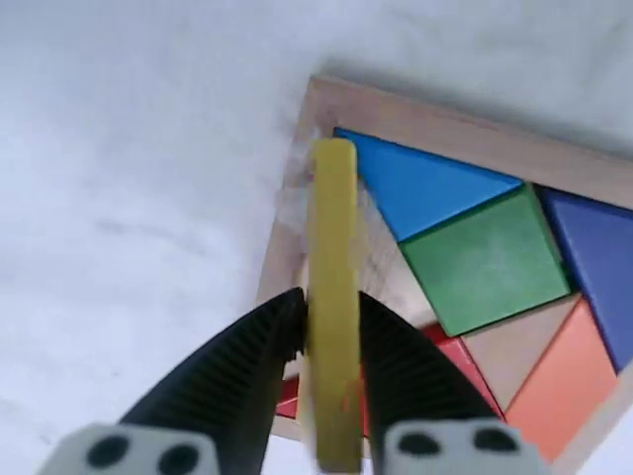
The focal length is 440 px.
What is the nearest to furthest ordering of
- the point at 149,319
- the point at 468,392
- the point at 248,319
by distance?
the point at 468,392, the point at 248,319, the point at 149,319

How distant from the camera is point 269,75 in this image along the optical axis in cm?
11.9

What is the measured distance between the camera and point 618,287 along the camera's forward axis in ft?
0.425

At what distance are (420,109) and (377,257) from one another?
1.71 inches

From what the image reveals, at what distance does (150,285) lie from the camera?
0.150 meters

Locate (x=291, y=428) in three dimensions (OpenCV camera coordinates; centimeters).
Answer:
(-1.3, 6.8, 16.0)

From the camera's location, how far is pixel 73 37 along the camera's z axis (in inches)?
4.55

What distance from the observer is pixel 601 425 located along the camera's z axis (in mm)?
156

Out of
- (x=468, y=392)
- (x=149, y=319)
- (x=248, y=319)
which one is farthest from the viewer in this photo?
(x=149, y=319)

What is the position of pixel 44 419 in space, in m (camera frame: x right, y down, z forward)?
(-0.114, 0.073, 0.180)

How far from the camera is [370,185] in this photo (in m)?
0.121

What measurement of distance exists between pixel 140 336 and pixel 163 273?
29 mm

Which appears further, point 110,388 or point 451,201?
point 110,388

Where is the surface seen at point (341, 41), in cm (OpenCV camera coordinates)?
(0.4, -5.1, 11.5)

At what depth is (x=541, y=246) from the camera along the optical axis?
0.125m

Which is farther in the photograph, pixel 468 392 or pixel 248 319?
pixel 248 319

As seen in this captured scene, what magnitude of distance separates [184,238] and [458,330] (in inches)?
3.56

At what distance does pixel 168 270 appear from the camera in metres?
0.147

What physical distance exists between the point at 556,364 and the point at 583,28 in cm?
9.9

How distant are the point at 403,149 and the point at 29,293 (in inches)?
5.23

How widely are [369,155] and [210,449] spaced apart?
7.7 centimetres

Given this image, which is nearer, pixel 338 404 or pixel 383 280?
pixel 338 404

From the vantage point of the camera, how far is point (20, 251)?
0.144m
